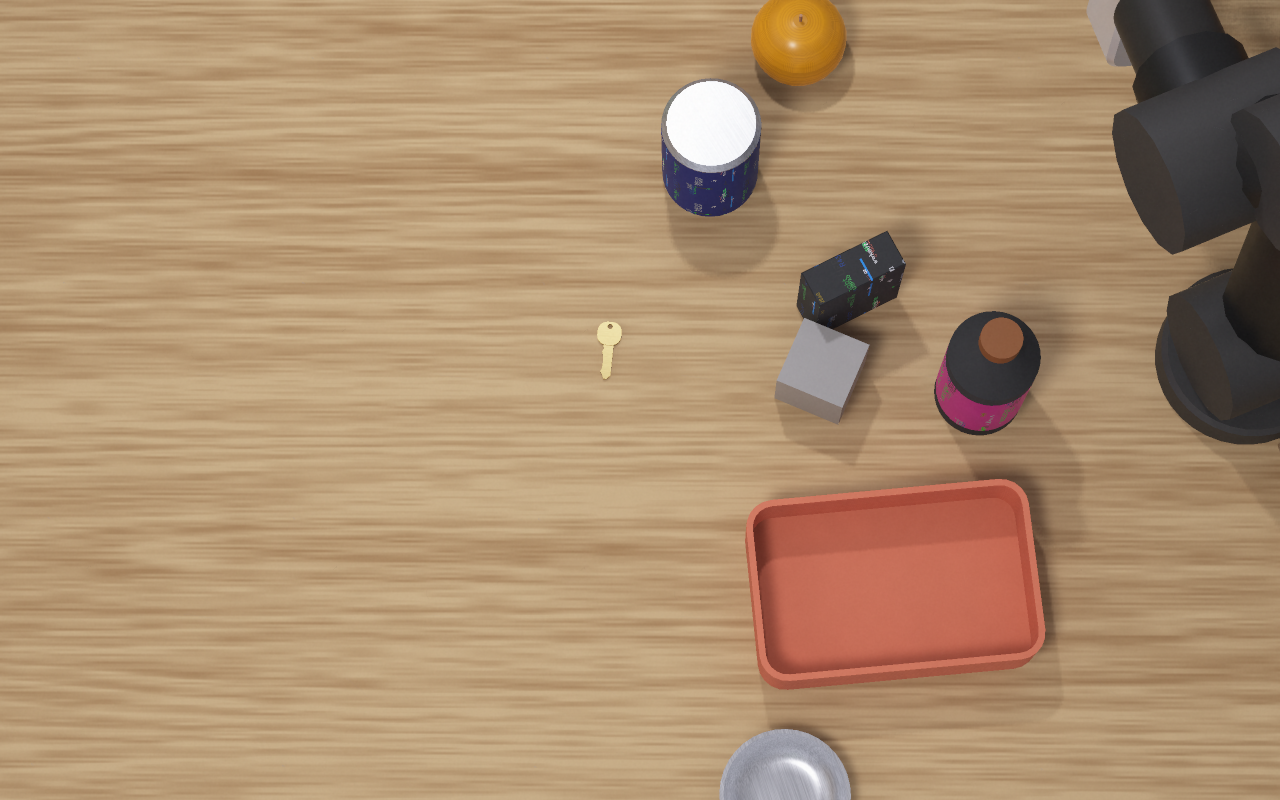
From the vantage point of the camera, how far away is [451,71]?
6.620 feet

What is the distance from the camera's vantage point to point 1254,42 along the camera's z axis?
201.2 centimetres

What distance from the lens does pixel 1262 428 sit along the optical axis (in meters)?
1.898

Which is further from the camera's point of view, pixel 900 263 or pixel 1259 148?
pixel 900 263

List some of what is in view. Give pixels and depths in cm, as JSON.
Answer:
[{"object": "box", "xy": [851, 282], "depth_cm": 187.8}, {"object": "tray", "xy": [893, 584], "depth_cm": 190.7}]

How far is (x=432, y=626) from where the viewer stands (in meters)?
1.908

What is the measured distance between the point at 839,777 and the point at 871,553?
0.171m

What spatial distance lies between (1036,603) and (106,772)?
27.25 inches

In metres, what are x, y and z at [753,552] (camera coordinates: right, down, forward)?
(0.083, 0.111, 1.871)

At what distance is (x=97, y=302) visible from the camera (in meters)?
1.976

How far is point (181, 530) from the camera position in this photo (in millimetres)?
1930

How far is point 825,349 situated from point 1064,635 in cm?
27.6

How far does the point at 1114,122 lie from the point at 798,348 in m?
0.339

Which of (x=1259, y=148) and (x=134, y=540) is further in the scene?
(x=134, y=540)

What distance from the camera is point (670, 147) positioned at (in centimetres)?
188.4

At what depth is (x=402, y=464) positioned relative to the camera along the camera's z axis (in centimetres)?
193.9

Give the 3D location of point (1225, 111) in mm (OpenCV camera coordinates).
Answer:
(366, -180, 1602)
